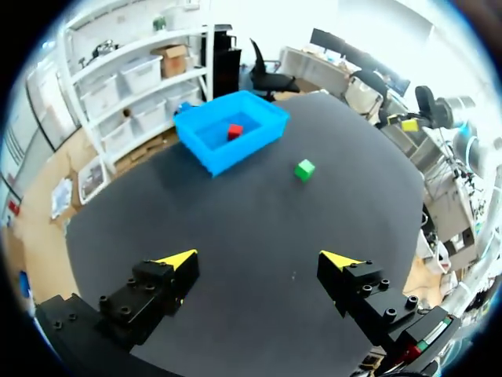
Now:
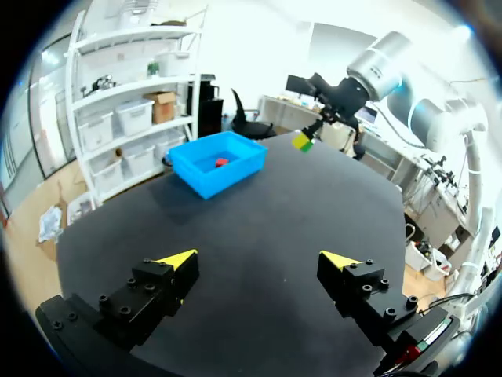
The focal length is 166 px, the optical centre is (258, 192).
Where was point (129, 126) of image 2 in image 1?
[136, 84]
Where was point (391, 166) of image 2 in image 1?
[414, 141]
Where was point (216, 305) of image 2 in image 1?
[220, 298]
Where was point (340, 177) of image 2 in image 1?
[364, 155]
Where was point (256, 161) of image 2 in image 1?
[274, 130]
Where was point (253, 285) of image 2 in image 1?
[258, 280]
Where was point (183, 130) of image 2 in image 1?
[197, 82]
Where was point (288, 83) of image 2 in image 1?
[313, 37]
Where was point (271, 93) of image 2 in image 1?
[293, 45]
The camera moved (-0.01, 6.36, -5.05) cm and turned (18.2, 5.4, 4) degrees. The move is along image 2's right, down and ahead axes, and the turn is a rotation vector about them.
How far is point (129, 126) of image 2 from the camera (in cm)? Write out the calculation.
In image 1: (136, 84)
Lens distortion: too large to triangulate
Depth by eye ≈ 88.8 cm
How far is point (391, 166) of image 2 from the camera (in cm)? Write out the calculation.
In image 1: (414, 141)
Lens distortion: too large to triangulate
Depth by eye ≈ 209.6 cm
